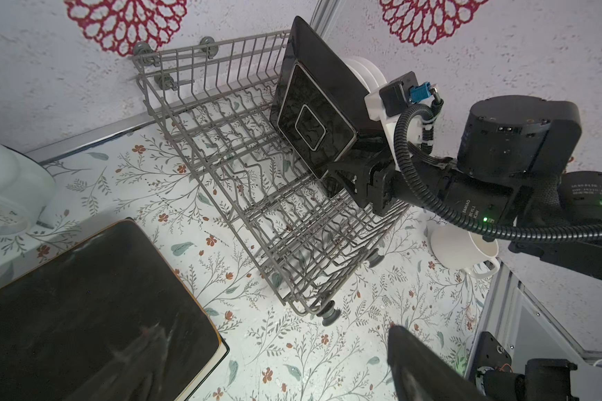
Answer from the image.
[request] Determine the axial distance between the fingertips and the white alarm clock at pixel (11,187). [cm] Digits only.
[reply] 16.5
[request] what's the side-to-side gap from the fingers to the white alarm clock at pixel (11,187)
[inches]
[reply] 10.8 left
